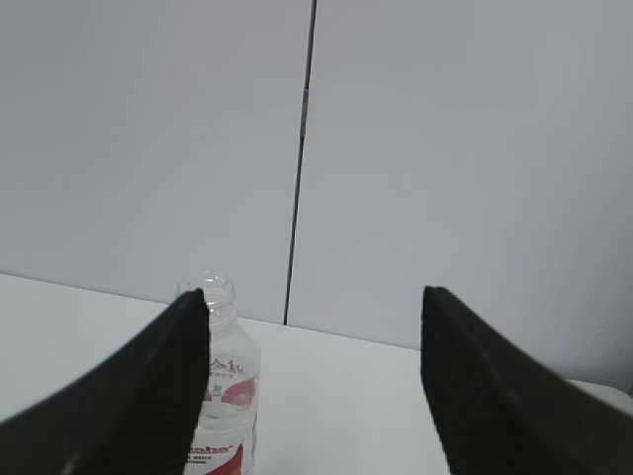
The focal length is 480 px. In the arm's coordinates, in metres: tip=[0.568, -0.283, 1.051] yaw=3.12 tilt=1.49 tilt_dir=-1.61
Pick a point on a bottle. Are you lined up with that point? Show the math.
Bottle: pixel (226, 387)
Spot straight below the gripper: below the picture
Gap right in the picture ≈ -0.021 m
Gap up in the picture ≈ 0.092 m
Picture right, in the arm's axes = (cos(yaw), sin(yaw)) = (cos(3.12), sin(3.12)) = (-1.000, 0.022)
Picture up, in the arm's axes = (-sin(yaw), cos(yaw)) = (-0.022, -1.000)
Move = gap right × picture right + gap up × picture up = -0.021 × (-1.000, 0.022) + 0.092 × (-0.022, -1.000) = (0.019, -0.092) m
New position = tip + move = (0.568, -0.283) + (0.019, -0.092) = (0.587, -0.375) m
Distance to move = √(0.019² + (-0.092)²) = 0.094 m
Lined up (within 0.02 m)? 0.094 ≥ 0.02, so no
